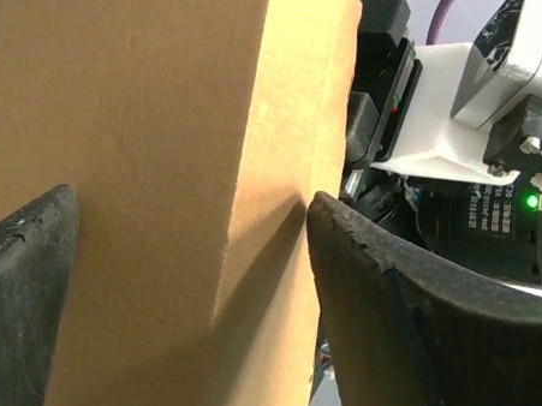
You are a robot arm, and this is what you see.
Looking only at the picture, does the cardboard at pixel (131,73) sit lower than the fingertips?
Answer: no
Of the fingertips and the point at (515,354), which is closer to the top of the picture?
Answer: the fingertips
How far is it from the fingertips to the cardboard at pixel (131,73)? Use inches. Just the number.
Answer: 1.5
